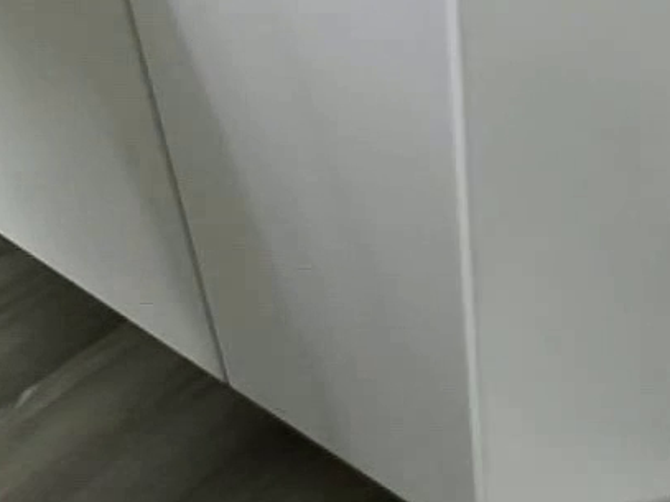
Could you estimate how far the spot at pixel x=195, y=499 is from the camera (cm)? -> About 119.3 centimetres.
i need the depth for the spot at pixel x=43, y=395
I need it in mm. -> About 1316 millimetres.
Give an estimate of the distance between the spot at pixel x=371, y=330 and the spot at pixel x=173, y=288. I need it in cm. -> About 27.4 centimetres.
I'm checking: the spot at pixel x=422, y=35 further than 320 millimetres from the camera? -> Yes.
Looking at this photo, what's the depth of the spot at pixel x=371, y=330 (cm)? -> About 89.1 centimetres.
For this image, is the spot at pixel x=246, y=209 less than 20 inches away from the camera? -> No.
